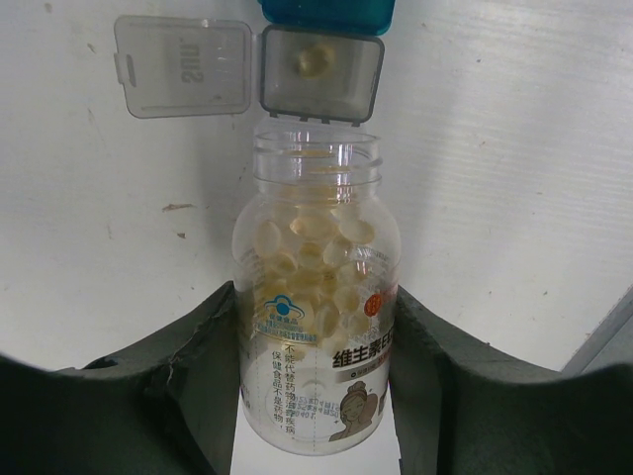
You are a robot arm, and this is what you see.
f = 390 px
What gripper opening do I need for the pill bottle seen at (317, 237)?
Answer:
about 46mm
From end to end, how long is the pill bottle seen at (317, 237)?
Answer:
about 105mm
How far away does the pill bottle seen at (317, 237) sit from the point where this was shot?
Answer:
about 97mm
